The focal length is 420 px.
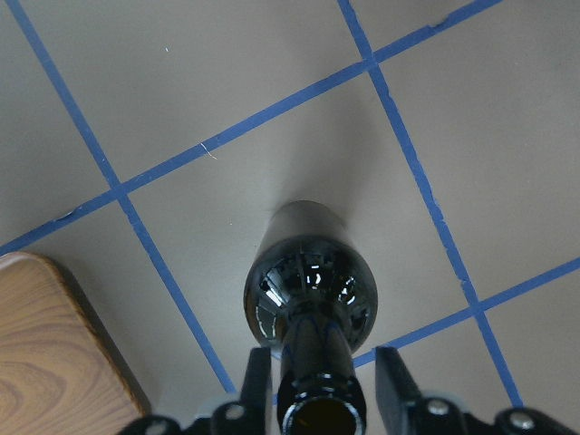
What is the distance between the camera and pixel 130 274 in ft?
1.243

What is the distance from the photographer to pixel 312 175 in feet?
1.183

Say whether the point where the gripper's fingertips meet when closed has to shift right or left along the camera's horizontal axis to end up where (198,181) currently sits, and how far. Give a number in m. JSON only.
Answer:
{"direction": "left", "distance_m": 0.094}

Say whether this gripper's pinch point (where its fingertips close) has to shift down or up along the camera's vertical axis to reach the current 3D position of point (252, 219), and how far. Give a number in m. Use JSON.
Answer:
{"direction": "up", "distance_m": 0.056}

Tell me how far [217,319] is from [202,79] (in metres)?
0.213

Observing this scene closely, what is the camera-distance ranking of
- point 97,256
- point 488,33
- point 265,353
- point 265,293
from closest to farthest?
point 265,353 < point 265,293 < point 488,33 < point 97,256

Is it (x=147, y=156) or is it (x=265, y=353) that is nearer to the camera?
(x=265, y=353)

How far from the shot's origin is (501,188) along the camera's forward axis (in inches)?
14.20

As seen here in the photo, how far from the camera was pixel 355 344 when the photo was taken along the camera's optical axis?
208 mm

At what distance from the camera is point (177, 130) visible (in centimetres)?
35.5

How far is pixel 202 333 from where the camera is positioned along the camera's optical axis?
0.389 m

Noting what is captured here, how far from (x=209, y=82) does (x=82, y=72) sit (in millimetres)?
106

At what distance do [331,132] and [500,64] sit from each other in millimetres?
148

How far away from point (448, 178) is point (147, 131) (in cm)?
26.0

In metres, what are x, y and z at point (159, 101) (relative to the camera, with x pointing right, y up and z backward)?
(-0.114, 0.095, -0.351)

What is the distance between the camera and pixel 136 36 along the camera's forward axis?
0.341 meters

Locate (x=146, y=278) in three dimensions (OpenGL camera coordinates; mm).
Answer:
(-135, -58, -379)

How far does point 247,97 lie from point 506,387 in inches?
14.09

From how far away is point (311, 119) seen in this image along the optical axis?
1.154 ft

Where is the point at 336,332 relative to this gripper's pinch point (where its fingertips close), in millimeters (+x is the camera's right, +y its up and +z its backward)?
(6, 12, -11)

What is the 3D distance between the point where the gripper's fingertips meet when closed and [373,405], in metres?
0.279

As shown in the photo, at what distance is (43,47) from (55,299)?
21.9cm

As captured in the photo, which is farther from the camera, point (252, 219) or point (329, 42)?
point (252, 219)

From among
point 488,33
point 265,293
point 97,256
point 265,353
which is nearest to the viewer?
point 265,353

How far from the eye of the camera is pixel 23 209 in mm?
369

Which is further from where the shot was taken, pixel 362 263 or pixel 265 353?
pixel 362 263

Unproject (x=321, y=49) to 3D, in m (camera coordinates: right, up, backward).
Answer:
(0.021, 0.135, -0.341)
